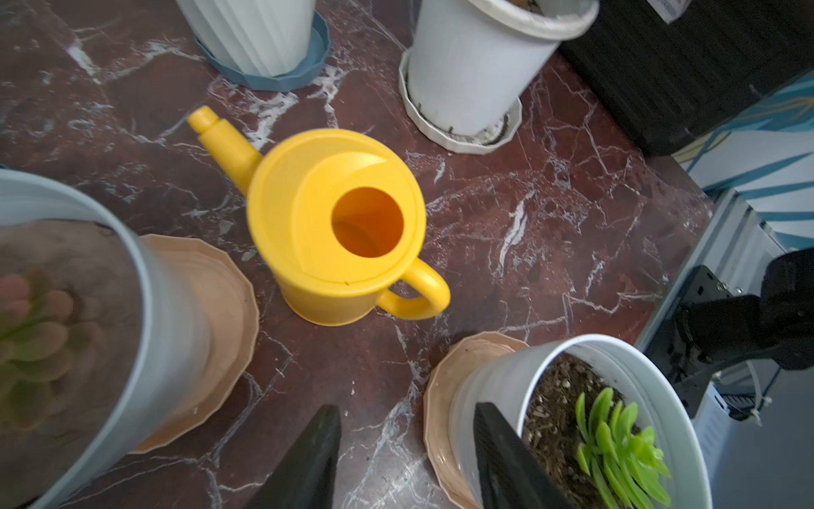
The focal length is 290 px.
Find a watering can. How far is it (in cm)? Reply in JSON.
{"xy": [335, 200], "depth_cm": 15.6}
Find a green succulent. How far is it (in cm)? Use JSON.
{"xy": [617, 454], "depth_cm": 16.5}
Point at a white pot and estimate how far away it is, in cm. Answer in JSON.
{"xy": [501, 382], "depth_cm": 17.7}
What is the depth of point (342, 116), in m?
0.32
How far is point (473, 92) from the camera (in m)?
0.29
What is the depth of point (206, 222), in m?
0.24
